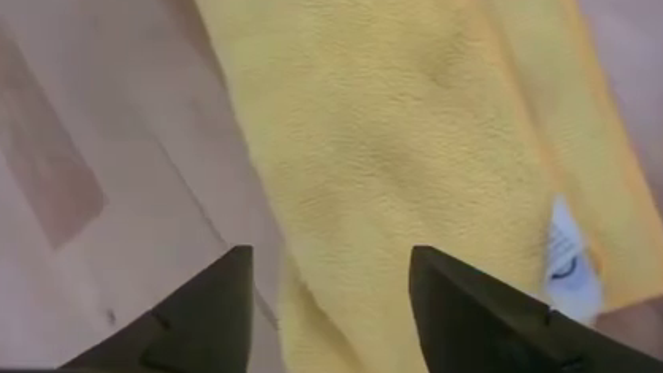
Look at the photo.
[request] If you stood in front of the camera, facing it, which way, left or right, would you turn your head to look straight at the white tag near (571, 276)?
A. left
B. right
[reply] A. left
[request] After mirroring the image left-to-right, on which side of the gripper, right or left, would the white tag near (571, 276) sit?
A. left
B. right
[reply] A. left
